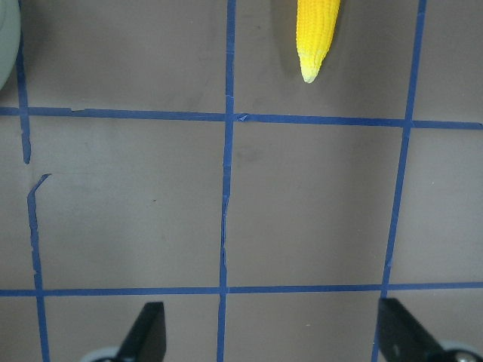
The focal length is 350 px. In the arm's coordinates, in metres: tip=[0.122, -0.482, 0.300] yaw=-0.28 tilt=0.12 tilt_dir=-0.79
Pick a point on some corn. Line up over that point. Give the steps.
Corn: at (315, 14)
Where the gripper would land: (229, 189)
Gap right in the picture ≈ 0.097 m
Gap up in the picture ≈ 0.201 m
Picture right, in the arm's axes = (cos(yaw), sin(yaw)) = (cos(-0.28), sin(-0.28)) = (0.961, -0.276)
Picture up, in the arm's axes = (-sin(yaw), cos(yaw)) = (0.276, 0.961)
Move = gap right × picture right + gap up × picture up = 0.097 × (0.961, -0.276) + 0.201 × (0.276, 0.961) = (0.149, 0.166) m
Target = tip + move = (0.122, -0.482) + (0.149, 0.166) = (0.271, -0.316) m
Length of the move = √(0.149² + 0.166²) = 0.223 m
Lined up already (within 0.02 m)? 0.223 ≥ 0.02, so no
